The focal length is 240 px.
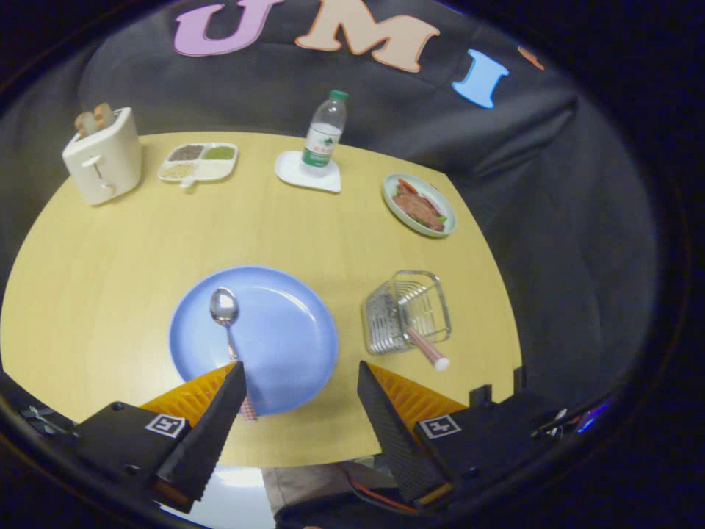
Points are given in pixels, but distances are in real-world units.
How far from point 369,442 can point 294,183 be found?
21.32 inches

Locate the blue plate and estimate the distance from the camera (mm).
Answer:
(285, 330), 294 mm

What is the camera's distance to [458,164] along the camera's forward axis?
76.3cm

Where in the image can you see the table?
(94, 294)

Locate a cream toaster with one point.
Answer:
(103, 156)

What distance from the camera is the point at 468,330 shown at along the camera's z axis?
1.365 ft

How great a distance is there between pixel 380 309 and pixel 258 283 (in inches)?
6.75

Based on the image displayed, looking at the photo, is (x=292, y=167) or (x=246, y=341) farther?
(x=292, y=167)

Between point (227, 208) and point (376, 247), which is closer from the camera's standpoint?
point (227, 208)

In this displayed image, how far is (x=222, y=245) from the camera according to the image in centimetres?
33.7

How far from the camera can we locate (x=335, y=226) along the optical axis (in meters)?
0.448

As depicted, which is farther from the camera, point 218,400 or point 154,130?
point 154,130

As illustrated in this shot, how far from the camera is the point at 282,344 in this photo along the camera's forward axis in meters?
0.283

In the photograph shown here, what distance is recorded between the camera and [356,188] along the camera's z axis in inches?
21.17

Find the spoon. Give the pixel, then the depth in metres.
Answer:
(225,312), 0.271 metres

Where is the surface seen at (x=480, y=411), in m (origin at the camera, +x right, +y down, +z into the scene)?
(0.058, 0.067, 0.071)

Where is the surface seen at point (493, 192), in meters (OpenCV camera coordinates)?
(0.606, -0.343, 0.851)

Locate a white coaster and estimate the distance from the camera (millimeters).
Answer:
(295, 173), 485 millimeters

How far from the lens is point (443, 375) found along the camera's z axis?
0.342 metres

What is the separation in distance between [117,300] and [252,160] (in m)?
0.431

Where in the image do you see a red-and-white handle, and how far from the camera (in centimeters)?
(427, 351), 19.9 centimeters

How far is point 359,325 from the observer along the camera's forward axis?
1.149ft

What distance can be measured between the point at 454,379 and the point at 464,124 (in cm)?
81.3
